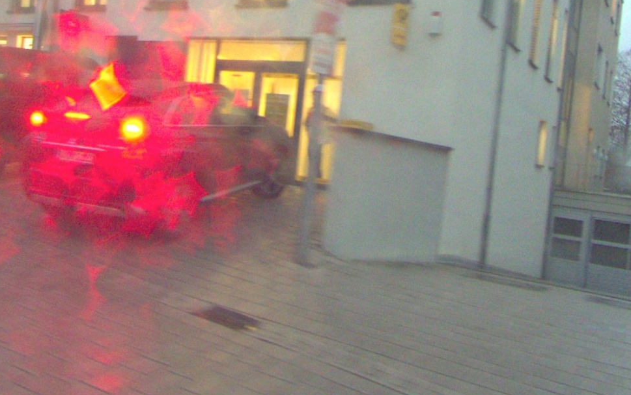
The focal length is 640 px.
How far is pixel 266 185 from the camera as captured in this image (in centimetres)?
934

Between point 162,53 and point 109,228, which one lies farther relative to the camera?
point 162,53

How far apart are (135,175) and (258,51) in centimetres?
868

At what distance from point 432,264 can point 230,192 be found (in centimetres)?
387

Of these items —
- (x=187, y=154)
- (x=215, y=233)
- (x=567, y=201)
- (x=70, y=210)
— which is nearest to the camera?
(x=70, y=210)

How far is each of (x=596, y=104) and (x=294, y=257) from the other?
880 inches

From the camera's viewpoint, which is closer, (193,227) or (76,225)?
(76,225)

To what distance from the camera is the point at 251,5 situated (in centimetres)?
1280

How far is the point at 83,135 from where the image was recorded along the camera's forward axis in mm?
6368

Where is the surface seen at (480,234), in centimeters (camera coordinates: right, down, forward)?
(327, 70, 1341)

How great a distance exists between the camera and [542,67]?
17711 mm

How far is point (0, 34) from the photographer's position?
1642cm

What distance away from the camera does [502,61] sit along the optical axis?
13.5m

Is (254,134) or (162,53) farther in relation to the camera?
(162,53)

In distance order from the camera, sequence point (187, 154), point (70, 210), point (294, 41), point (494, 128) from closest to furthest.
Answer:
1. point (70, 210)
2. point (187, 154)
3. point (294, 41)
4. point (494, 128)

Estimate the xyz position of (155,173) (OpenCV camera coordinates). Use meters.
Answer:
(-1.65, -0.23, 6.49)

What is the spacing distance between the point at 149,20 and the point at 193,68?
59.2 inches

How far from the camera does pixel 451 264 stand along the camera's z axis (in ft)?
36.5

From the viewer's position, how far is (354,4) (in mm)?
6931

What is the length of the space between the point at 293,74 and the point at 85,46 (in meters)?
5.65

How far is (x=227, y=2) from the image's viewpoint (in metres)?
13.0

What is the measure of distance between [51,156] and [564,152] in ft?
71.9

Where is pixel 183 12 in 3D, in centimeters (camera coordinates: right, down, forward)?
(-287, -384, 1347)
